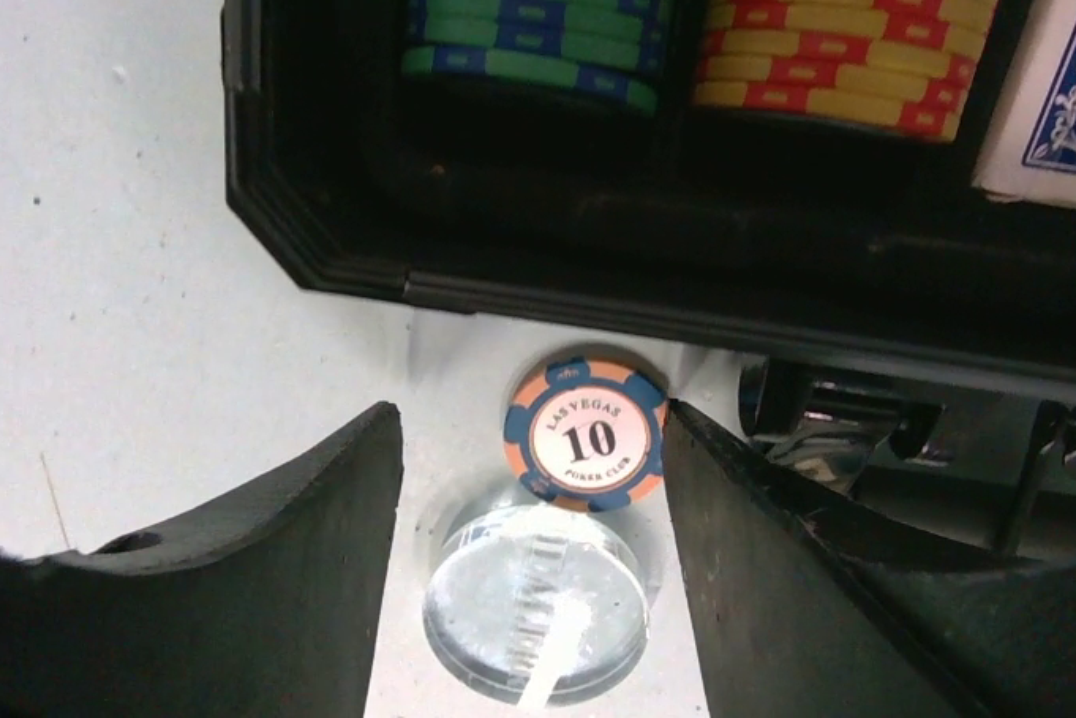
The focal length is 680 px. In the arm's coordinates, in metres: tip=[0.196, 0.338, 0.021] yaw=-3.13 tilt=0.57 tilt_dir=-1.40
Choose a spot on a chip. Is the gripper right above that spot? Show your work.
Chip: pixel (585, 416)
Spot straight below the gripper: (534, 406)
Offset right in the picture ≈ 0.012 m
Offset up in the picture ≈ -0.002 m
Picture right, in the arm's axes = (cos(yaw), sin(yaw)) = (cos(-3.13), sin(-3.13)) = (-1.000, -0.012)
Picture up, in the arm's axes = (-sin(yaw), cos(yaw)) = (0.012, -1.000)
Move = offset right · picture right + offset up · picture up = 0.012 · (-1.000, -0.012) + (-0.002) · (0.012, -1.000) = (-0.012, 0.002) m
New position = tip + move = (0.196, 0.338) + (-0.012, 0.002) = (0.184, 0.340) m
Distance to move = √((-0.012)² + 0.002²) = 0.012 m
Lined up (within 0.02 m)? 0.012 < 0.02, so yes
